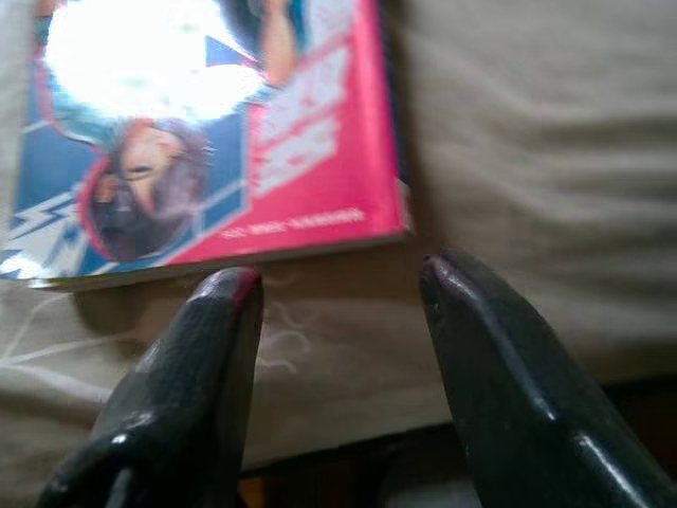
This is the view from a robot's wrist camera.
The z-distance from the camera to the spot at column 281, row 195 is 0.15 meters.
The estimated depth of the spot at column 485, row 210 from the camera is 0.14 meters.
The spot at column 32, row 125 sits 0.18 meters from the camera.
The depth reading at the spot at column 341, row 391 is 0.16 meters.
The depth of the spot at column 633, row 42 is 0.13 meters.
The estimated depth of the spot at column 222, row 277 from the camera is 0.09 meters.
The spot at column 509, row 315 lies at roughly 0.07 meters from the camera.
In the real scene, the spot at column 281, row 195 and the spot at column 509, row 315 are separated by 0.10 meters, point to point.
